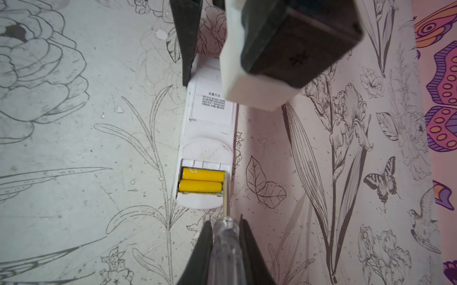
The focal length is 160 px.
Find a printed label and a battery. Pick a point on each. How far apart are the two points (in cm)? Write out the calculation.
Printed label: at (213, 109), depth ≈ 16.6 cm
Battery: at (191, 173), depth ≈ 15.2 cm
Gap in the image plane ≈ 6.2 cm
Depth gap = 16.6 − 15.2 = 1.4 cm
Total distance = √(gap in the image plane² + depth gap²) = √(6.2² + 1.4²) = 6.4 cm
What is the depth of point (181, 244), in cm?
15.6
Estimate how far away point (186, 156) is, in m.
0.149
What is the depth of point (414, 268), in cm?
26.9
